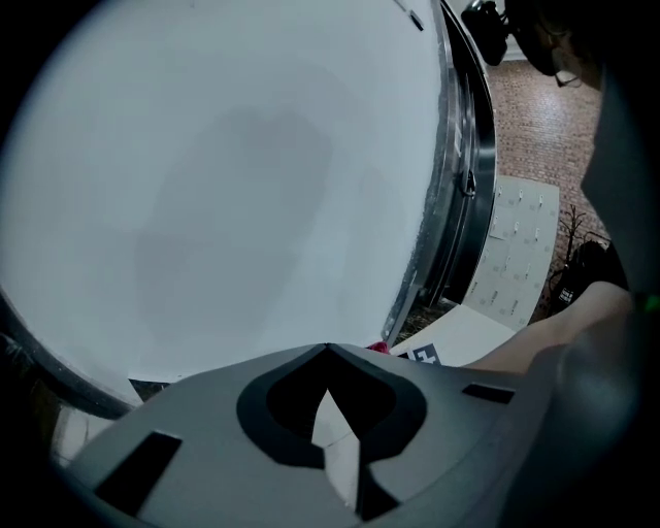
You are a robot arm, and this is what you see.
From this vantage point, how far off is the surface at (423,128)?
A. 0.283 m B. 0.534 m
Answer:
A
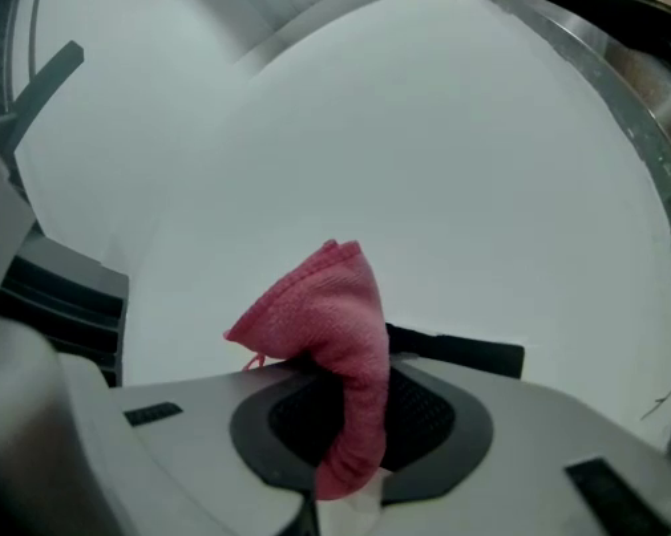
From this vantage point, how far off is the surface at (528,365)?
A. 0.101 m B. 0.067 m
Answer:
B
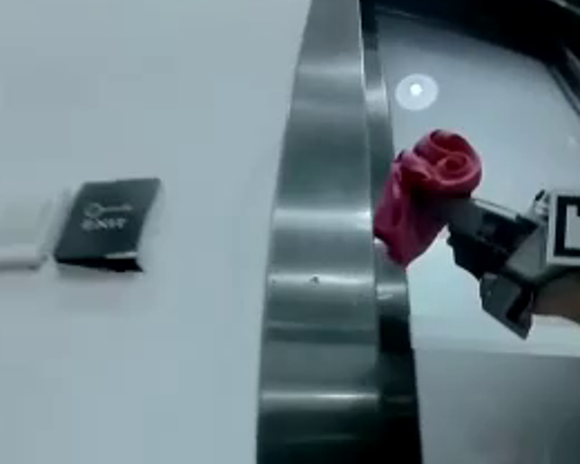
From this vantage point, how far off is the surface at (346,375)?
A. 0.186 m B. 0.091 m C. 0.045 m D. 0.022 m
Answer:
A
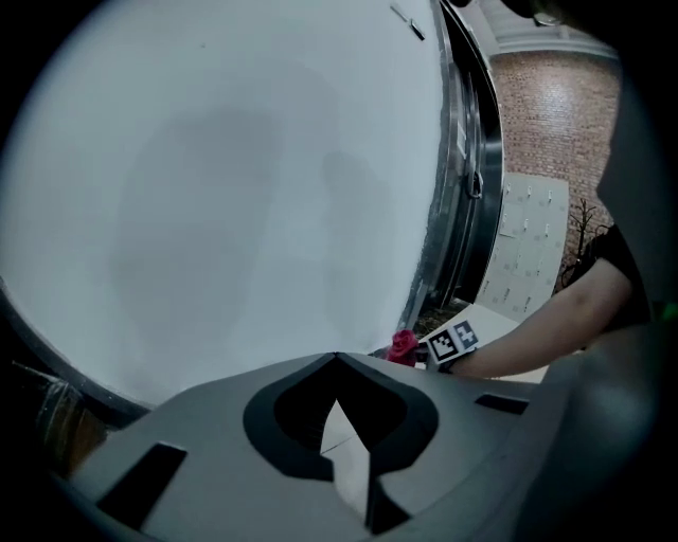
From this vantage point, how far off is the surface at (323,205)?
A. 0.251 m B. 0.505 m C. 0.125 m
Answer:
A
